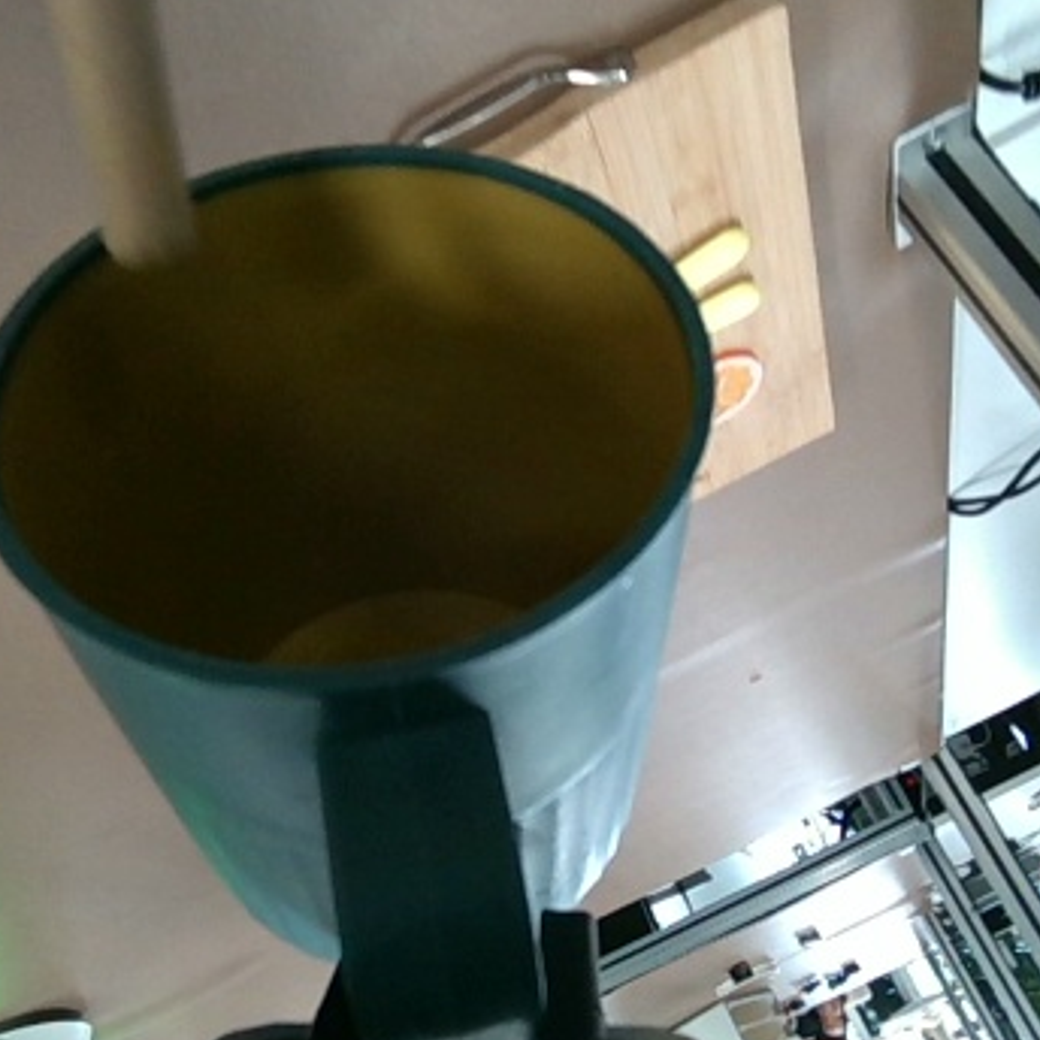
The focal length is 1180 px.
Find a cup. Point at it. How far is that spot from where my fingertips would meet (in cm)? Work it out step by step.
Where the fingertips would meet: at (471, 1021), depth ~ 16.4 cm
Cup: at (355, 539), depth ~ 20.2 cm
Forward = object depth - fingertip depth = 20.2 - 16.4 = 3.8 cm
Right of the fingertips ~ -2.2 cm
Down from the fingertips ~ -6.9 cm
Total distance = sqrt(forward**2 + right**2 + down**2) = sqrt(3.8**2 + (-2.2)**2 + (-6.9)**2) = 8.2 cm
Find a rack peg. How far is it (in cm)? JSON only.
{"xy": [107, 55], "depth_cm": 11.8}
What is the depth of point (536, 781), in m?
0.129
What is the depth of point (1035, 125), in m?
0.586
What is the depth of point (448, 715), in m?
0.114
